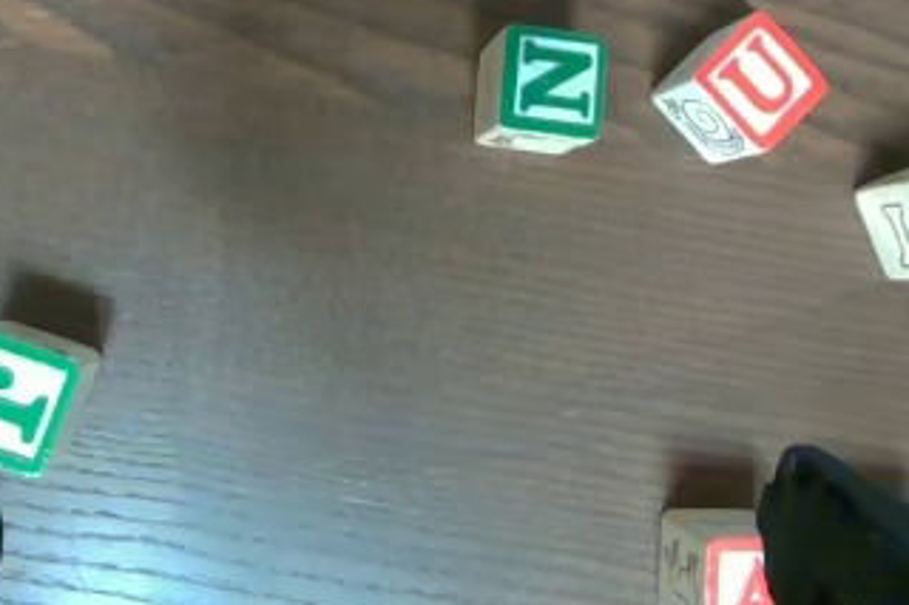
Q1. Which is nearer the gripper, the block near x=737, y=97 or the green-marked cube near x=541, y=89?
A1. the green-marked cube

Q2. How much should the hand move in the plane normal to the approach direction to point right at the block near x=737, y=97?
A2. right by 10.2 cm; down by 2.2 cm

